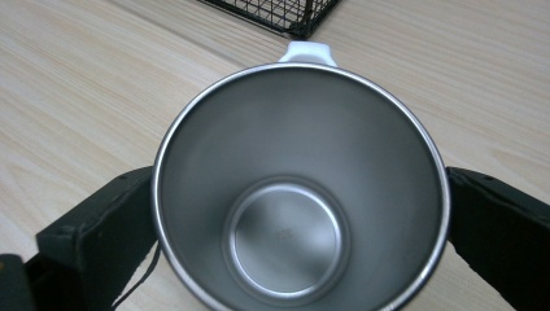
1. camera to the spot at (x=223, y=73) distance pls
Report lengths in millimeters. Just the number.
236
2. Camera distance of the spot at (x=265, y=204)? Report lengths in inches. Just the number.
4.3
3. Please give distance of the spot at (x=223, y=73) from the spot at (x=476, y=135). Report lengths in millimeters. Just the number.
204
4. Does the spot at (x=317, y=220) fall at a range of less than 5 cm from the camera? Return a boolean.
false
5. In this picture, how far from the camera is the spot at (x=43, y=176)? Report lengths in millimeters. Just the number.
190
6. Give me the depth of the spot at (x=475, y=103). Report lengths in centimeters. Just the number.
22.5
